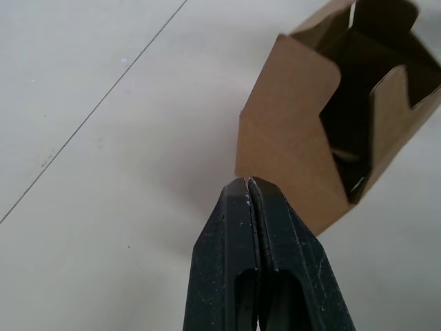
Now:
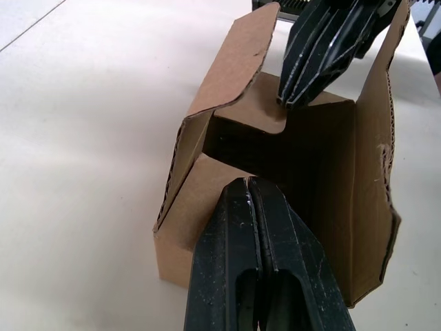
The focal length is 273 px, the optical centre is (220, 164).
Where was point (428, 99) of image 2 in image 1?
out of view
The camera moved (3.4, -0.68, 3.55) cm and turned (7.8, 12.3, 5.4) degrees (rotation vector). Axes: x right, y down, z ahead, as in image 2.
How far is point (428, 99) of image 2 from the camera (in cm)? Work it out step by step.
Match in image 1: out of view, so can't triangulate
Depth ≈ 27.5 cm
